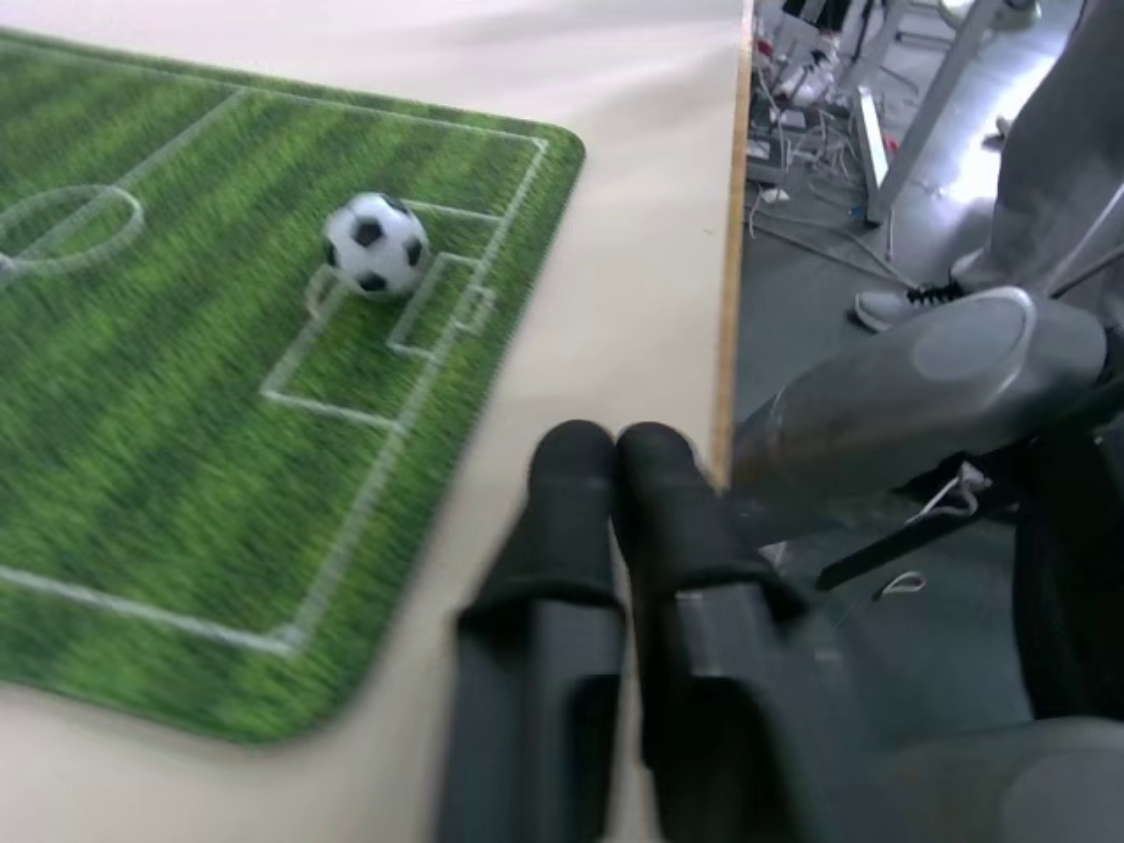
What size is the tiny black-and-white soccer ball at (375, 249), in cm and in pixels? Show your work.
Actual size ≈ 2.4 cm
Endpoints: (375, 194), (375, 297)
Apparent size = 297 − 194 = 103 px
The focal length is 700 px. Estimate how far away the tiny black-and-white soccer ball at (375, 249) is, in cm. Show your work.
Distance = focal length × actual size / apparent size = 700 × 2.4 / 103 = 16.3 cm
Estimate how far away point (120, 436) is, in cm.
13.0
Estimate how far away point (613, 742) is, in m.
0.068
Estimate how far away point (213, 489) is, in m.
0.123
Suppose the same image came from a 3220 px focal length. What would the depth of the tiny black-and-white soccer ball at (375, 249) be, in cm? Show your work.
Distance = focal length × actual size / apparent size = 3220 × 2.4 / 103 = 75.0 cm
